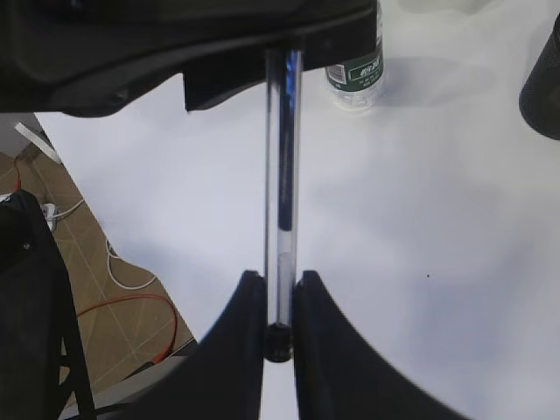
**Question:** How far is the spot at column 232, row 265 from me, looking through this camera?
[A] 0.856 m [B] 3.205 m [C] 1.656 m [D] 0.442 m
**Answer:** [D]

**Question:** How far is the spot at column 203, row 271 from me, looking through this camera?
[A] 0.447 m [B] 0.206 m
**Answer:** [A]

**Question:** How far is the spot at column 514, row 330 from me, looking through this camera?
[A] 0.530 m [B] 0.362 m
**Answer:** [B]

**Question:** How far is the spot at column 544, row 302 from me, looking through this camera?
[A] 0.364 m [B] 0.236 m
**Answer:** [A]

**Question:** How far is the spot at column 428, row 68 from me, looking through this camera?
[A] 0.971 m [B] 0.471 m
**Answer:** [B]

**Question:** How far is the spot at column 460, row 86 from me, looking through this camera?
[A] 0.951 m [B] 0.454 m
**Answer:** [B]

